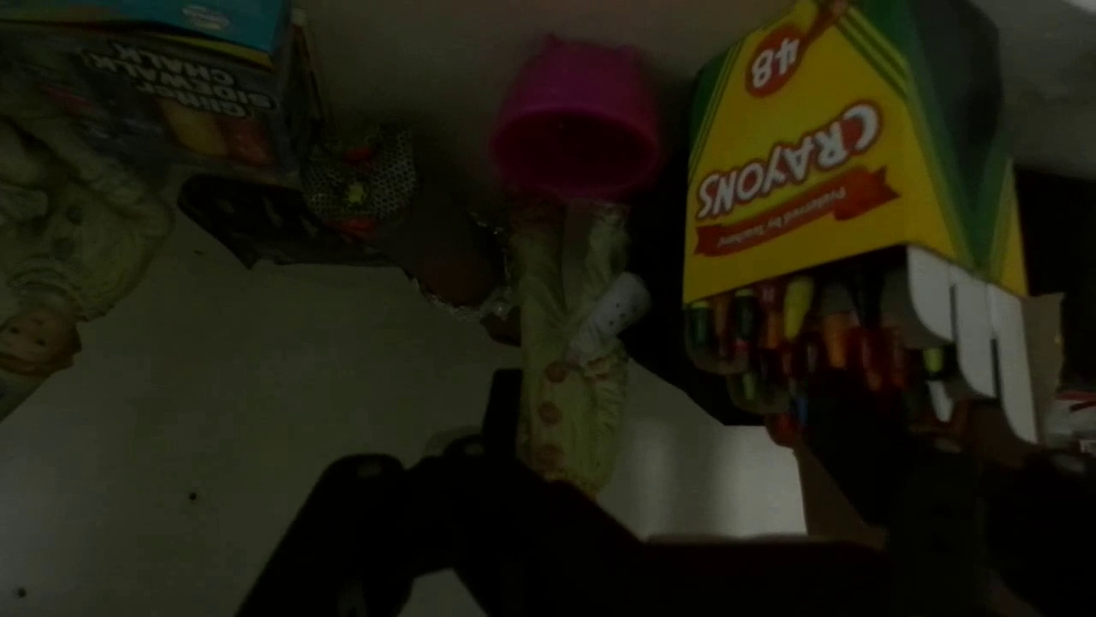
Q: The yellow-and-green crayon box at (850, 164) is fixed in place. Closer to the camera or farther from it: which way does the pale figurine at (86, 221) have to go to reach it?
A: Closer.
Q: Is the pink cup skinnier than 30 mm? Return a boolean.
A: False
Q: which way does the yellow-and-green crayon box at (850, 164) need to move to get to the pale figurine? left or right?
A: Left.
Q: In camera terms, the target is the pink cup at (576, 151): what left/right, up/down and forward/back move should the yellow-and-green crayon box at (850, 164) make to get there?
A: 66 mm to the left / 23 mm up / 76 mm forward.
